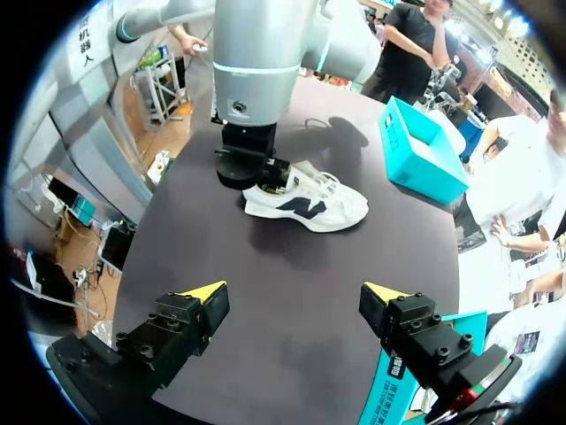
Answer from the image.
Q1. What distance is pixel x=156, y=186 from the camera at? Round it.
A1. 76 cm.

Q2. What distance is pixel x=149, y=144 from the camera at? Round it.
A2. 135 cm.

Q3. What distance is pixel x=346, y=145 from the camera at? Round it.
A3. 57 cm.

